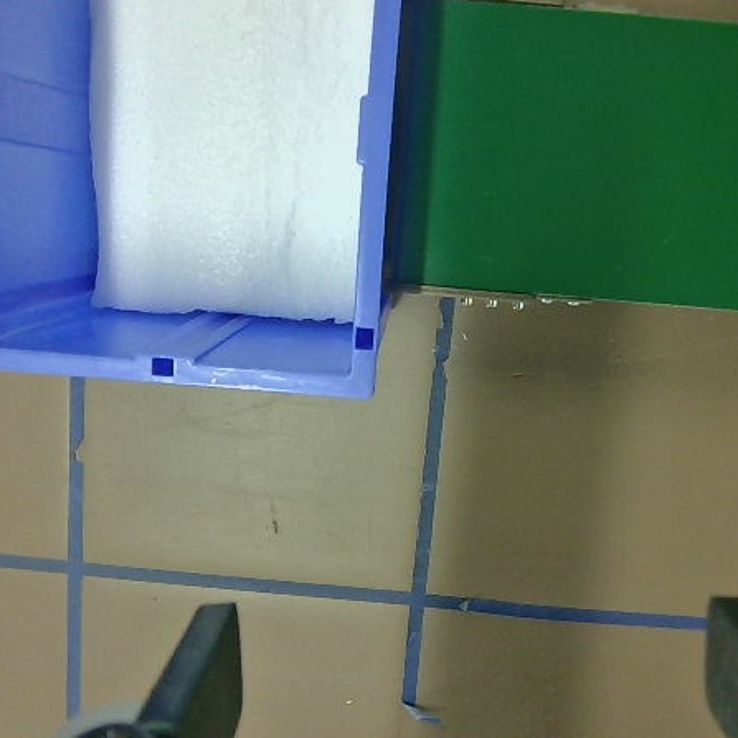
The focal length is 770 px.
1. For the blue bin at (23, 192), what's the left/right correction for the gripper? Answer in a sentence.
In the left-right direction, the blue bin at (23, 192) is displaced from the claw by 21.0 cm to the left.
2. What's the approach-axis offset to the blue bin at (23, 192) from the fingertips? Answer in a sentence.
The gripper's remaining advance to be level with the blue bin at (23, 192) is 24.3 cm.
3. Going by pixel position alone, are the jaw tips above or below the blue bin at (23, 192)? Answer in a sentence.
In the 2D image, the jaw tips are below the blue bin at (23, 192).
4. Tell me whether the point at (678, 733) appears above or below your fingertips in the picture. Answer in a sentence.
In the picture, the point at (678, 733) is below the fingertips.
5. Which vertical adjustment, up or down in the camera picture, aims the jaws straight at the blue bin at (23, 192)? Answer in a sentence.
In this camera frame, the fingers aim at the blue bin at (23, 192) once they move up.
